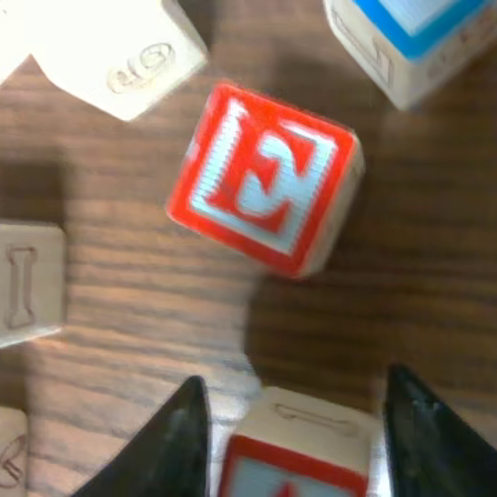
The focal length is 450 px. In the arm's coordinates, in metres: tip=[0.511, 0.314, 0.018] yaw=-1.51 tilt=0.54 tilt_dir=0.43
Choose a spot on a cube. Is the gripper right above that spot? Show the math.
Cube: pixel (303, 439)
Spot straight below the gripper: (283, 410)
Offset right in the image ≈ 0.005 m
Offset up in the image ≈ -0.003 m
Image right, in the arm's axes = (cos(yaw), sin(yaw)) = (cos(-1.51), sin(-1.51)) = (0.061, -0.998)
Image up, in the arm's axes = (-sin(yaw), cos(yaw)) = (0.998, 0.061)
Move = offset right * image right + offset up * image up = 0.005 * (0.061, -0.998) + (-0.003) * (0.998, 0.061) = (-0.003, -0.005) m
New position = tip + move = (0.511, 0.314) + (-0.003, -0.005) = (0.508, 0.309) m
Distance to move = sqrt((-0.003)^2 + (-0.005)^2) = 0.006 m
Lined up (within 0.02 m)? 0.006 < 0.02, so yes
